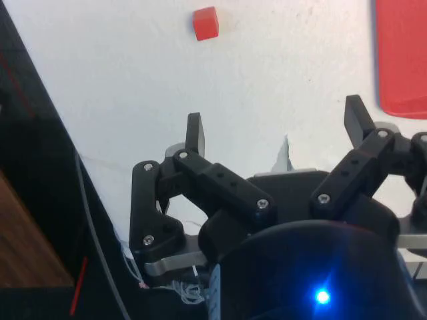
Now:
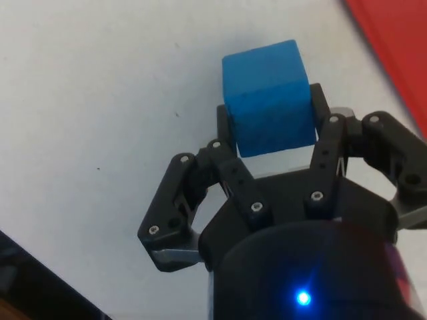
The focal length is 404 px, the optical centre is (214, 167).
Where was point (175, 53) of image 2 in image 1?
out of view
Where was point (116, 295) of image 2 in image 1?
[91, 124]
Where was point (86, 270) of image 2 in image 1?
[76, 91]
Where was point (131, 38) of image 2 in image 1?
out of view
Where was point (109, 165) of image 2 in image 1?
out of view
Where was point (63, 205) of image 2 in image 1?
[86, 18]
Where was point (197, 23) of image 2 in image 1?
out of view
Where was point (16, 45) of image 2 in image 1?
out of view
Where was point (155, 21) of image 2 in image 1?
out of view
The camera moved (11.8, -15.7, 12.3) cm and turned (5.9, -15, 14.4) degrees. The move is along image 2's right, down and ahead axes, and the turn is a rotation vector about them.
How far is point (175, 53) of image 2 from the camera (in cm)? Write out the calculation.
Same point in image 1: out of view, so can't triangulate
Estimated depth ≈ 34.8 cm
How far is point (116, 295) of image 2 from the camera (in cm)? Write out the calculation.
Same point in image 1: (91, 124)
Lens distortion: small
With the camera's turn undone = (91, 124) rotated by (-5.9, 15, -14.4) degrees = (198, 184)
Shift in y = 184 - 295 = -111 px
Pixels from centre = 184 - 167 = 17 px
Depth = (focal length · move down - pixels from centre · move ahead) / shift = (404 · (-15.7) - 17 · 12.3) / (-111) = (-6342.8 - 209.1) / (-111) = -6551.9 / (-111) = 59.0 cm
